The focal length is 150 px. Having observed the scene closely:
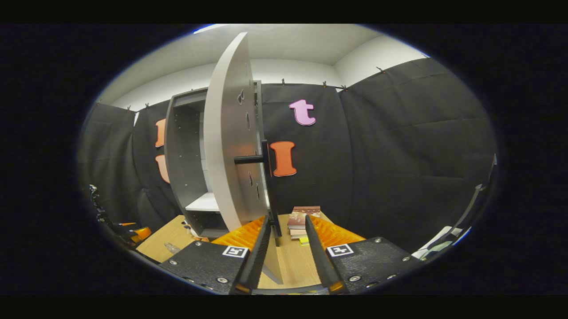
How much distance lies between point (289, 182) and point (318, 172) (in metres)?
0.272

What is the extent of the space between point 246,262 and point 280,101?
1287 mm

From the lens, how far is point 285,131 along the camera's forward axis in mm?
1143

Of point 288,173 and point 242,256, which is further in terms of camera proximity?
point 288,173

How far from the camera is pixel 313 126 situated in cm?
117.3

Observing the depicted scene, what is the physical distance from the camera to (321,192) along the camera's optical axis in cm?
118.7

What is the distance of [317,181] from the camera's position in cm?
117.8

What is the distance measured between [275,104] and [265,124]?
23.6 centimetres

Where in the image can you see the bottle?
(172, 248)

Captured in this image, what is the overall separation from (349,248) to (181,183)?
0.728 m

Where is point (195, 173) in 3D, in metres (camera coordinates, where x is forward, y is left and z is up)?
(0.697, 0.517, -0.068)

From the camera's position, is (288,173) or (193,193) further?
(288,173)

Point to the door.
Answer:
[228, 132]

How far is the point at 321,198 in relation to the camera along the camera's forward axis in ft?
3.904

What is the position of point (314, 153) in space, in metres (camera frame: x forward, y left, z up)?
(1.170, -0.252, 0.086)

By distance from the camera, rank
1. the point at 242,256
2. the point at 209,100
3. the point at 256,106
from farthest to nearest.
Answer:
the point at 256,106 → the point at 209,100 → the point at 242,256

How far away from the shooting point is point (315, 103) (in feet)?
3.911

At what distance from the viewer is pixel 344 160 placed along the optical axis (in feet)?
3.934

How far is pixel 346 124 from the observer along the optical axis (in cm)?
120.3
